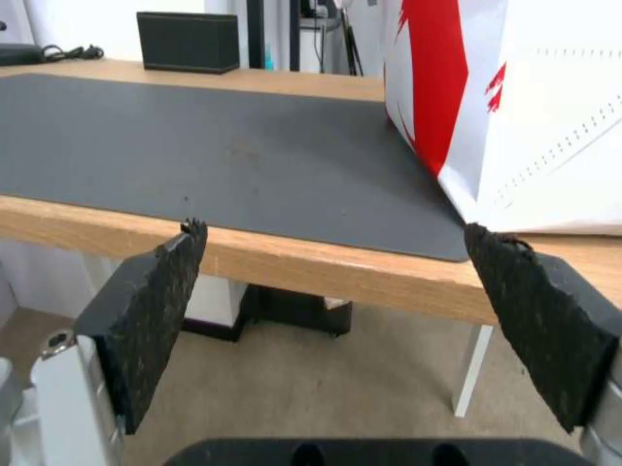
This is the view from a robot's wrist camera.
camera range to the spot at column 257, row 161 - 0.345 m
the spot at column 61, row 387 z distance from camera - 0.063 m
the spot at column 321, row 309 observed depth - 1.308 m
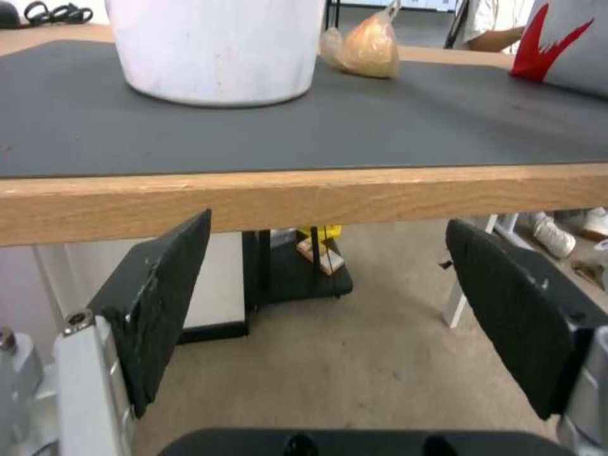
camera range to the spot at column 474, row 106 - 0.348 m
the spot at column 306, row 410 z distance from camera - 0.954 m
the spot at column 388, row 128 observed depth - 0.271 m
